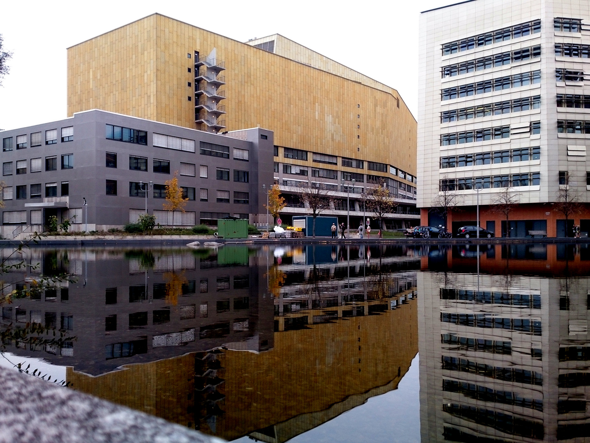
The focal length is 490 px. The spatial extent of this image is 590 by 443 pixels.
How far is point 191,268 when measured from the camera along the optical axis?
1914 cm

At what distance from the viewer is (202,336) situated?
6836 mm

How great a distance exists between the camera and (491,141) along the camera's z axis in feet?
225

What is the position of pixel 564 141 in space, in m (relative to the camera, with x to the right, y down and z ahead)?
(35.63, -10.58, 65.00)

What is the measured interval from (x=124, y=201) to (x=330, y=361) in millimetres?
60655

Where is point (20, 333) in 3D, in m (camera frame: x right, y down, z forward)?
(-3.93, 1.60, 7.05)

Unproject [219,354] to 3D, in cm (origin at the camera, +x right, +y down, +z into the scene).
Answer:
(-89, 156, 580)

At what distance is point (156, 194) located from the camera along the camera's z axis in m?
65.9

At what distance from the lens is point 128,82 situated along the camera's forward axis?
2906 inches

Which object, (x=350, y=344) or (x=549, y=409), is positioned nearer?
(x=549, y=409)

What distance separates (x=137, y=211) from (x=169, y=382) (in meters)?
62.1

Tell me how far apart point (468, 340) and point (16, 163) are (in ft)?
244

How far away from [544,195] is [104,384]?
229ft

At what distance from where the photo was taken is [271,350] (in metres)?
5.97

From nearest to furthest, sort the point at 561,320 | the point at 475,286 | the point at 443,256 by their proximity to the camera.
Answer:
the point at 561,320, the point at 475,286, the point at 443,256

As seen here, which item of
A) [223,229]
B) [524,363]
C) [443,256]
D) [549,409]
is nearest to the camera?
[549,409]

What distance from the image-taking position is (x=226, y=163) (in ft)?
247

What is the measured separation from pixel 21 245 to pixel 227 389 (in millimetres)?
4730

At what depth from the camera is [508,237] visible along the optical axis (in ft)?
221

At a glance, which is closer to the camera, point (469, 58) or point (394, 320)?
point (394, 320)

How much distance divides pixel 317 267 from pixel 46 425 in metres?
18.7

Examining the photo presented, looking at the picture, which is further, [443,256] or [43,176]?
[43,176]

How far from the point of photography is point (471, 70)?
7031 cm
